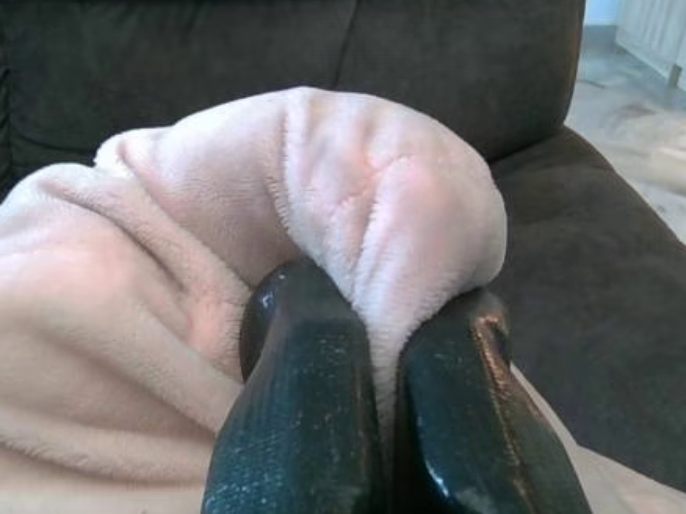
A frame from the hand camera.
(1) Depth reading at the surface at (251, 107), in metres?
Solution: 0.112 metres
(2) From the camera, how far is the surface at (284, 61), in metres?
Solution: 0.711 metres
(3) What is the distance between the camera and the surface at (298, 209), in metres?
Solution: 0.096 metres
(4) the depth at the surface at (116, 423), in metres?
Solution: 0.095 metres
